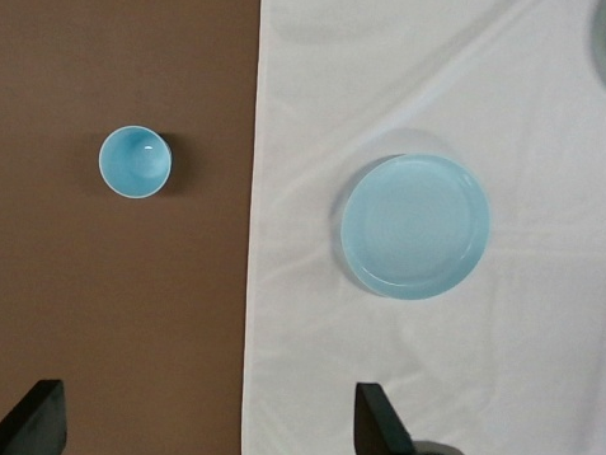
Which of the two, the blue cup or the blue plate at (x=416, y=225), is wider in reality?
the blue plate
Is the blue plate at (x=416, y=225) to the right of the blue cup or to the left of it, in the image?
right
